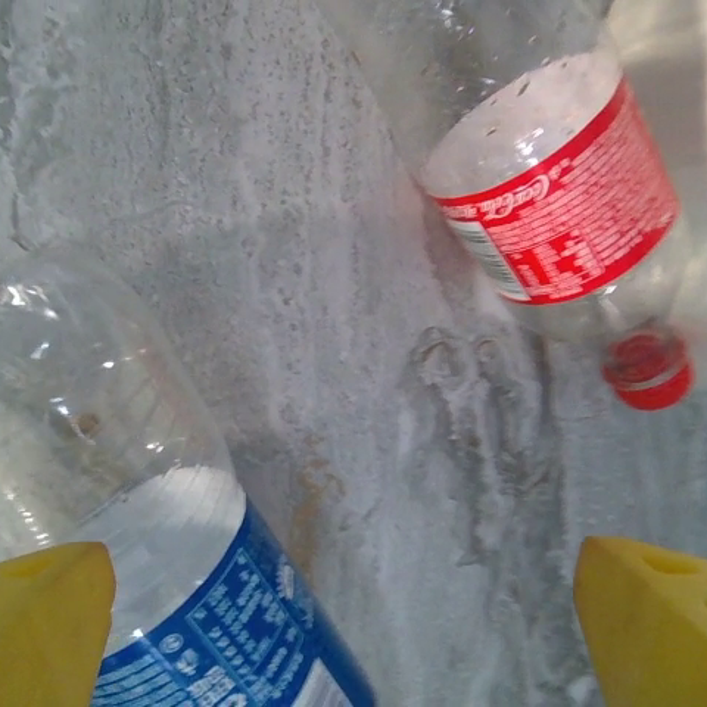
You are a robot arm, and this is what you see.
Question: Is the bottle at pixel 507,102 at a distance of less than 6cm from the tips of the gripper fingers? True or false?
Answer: False

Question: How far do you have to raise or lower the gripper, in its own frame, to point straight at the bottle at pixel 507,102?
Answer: Up by 6.7cm

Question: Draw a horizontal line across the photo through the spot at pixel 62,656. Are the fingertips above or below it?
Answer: Above

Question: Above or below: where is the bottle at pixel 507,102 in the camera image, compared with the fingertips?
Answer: Above

